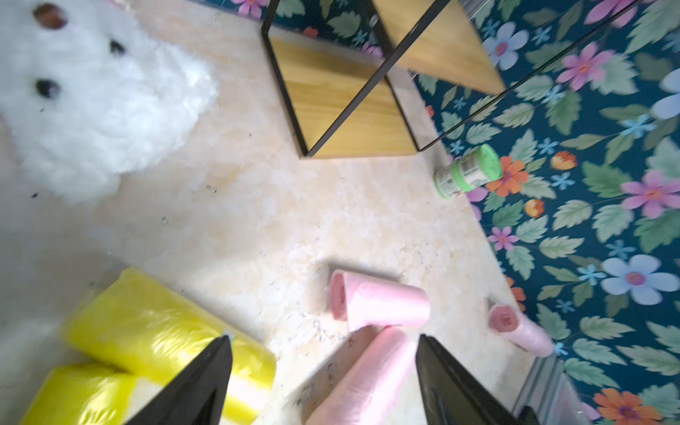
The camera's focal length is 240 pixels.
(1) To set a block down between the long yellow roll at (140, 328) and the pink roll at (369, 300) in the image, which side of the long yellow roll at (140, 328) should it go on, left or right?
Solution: right
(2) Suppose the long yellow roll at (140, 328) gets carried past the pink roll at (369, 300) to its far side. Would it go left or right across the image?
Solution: right
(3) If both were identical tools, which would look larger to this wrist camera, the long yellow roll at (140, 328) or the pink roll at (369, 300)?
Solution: the long yellow roll
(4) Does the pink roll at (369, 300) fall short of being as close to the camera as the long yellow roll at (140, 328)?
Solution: yes
